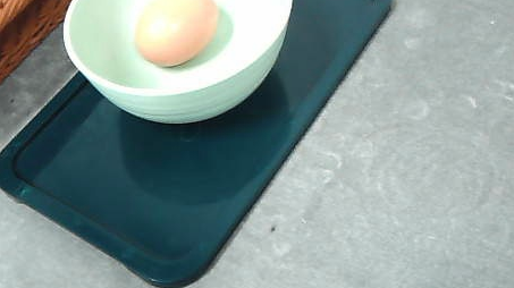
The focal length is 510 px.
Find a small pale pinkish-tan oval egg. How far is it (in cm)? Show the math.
Location: (177, 24)
Edges: (151, 1), (200, 50)
Span in the image = sqrt((200 - 151)^2 + (50 - 1)^2) = 69 px
Physical span: about 4.7 cm
Distance from the camera = focal length * physical span / span in the image = 510 * 4.7 / 69 = 34.7 cm
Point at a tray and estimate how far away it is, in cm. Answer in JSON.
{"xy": [157, 194], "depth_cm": 30.7}
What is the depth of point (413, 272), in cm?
26.5
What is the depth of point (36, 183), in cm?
32.5
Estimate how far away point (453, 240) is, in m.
0.270
